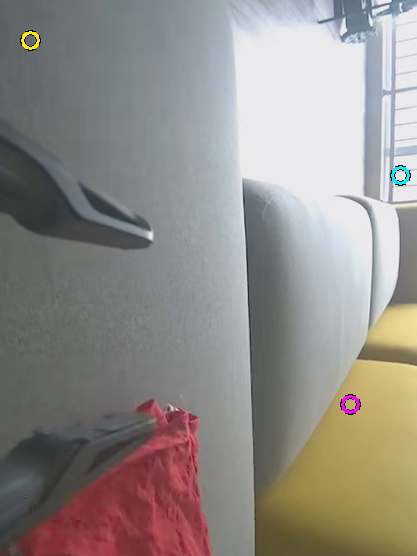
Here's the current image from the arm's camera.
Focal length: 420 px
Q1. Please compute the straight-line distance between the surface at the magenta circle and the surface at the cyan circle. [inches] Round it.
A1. about 120 in

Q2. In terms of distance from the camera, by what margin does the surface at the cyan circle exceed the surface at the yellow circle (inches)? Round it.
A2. about 138 in

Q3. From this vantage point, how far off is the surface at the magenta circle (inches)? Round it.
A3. about 48 in

